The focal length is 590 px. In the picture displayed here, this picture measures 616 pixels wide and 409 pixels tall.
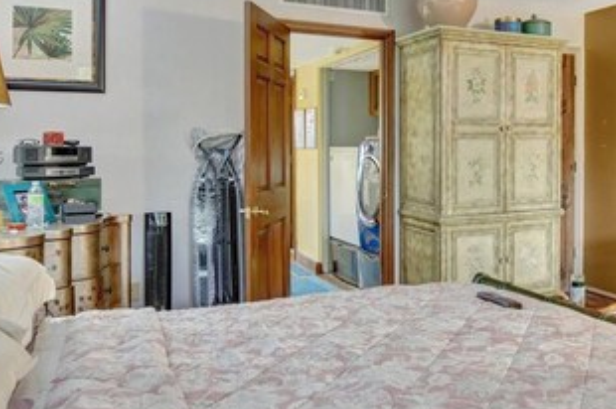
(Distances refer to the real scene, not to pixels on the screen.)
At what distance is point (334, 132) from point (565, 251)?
2.55 meters

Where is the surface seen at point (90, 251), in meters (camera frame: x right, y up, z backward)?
(-0.99, -0.21, -2.92)

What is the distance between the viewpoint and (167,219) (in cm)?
355

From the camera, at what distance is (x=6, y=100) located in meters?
2.48

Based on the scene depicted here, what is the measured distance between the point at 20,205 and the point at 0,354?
2.29 m

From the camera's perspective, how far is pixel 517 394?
4.02 ft

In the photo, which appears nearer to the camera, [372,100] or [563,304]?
[563,304]

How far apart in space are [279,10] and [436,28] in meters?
1.02

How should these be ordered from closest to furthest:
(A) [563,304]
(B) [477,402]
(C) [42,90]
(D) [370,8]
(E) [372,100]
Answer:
(B) [477,402]
(A) [563,304]
(C) [42,90]
(D) [370,8]
(E) [372,100]

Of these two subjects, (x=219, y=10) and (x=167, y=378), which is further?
(x=219, y=10)

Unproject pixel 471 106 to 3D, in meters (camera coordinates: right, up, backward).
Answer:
(1.09, 0.65, -3.71)

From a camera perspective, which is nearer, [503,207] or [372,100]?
[503,207]

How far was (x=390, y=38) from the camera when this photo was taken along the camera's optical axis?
4.04 m

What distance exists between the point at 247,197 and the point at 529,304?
5.53 feet

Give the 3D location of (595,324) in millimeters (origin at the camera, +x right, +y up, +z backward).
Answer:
(858, -357, -1680)

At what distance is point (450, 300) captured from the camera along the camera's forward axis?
6.53 feet

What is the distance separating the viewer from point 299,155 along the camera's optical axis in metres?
6.81

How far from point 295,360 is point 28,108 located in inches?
99.7

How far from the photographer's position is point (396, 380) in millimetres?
1331

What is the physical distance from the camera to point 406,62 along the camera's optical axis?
4038 mm

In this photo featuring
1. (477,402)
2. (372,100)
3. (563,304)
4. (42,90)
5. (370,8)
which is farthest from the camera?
(372,100)

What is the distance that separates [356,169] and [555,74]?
76.9 inches

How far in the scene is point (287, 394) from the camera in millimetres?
1292
